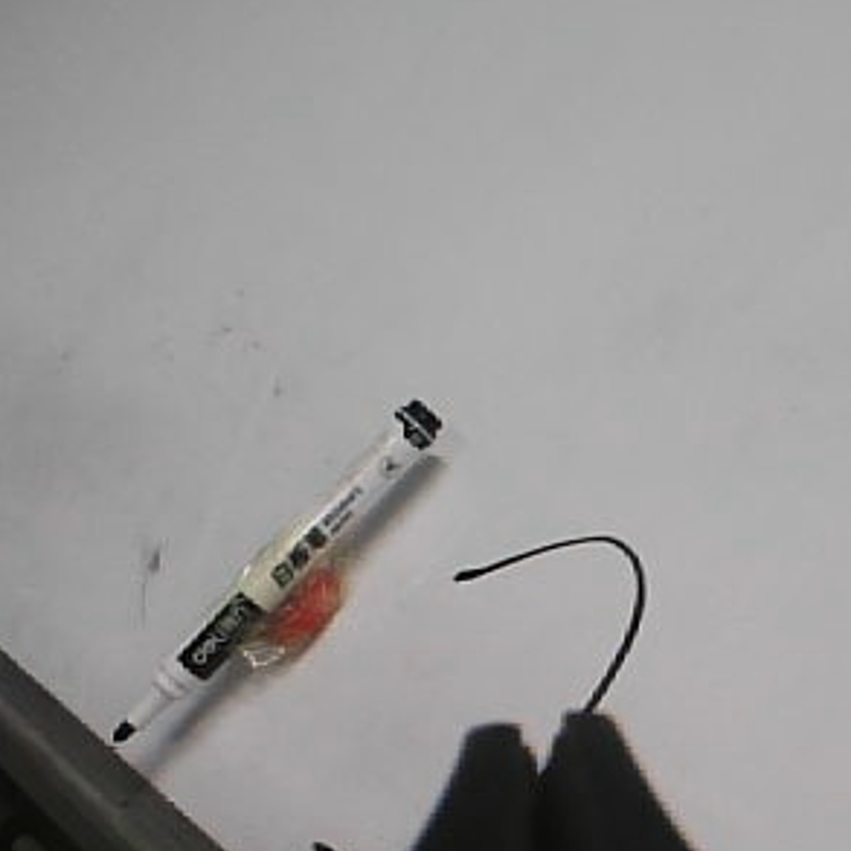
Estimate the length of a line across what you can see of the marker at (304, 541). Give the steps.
Physical size ≈ 13.8 cm
Opposite edges: (119, 742), (427, 410)
Size in the image = √((427 - 119)² + (742 - 410)²) = 453 px
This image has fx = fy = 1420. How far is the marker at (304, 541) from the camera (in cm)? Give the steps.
Distance = focal length × physical size / size in the image = 1420 × 13.8 / 453 = 43.3 cm
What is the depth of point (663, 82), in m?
0.496
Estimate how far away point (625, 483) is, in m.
0.410
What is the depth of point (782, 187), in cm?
44.1
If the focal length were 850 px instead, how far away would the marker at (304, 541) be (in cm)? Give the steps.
Distance = focal length × physical size / size in the image = 850 × 13.8 / 453 = 25.9 cm
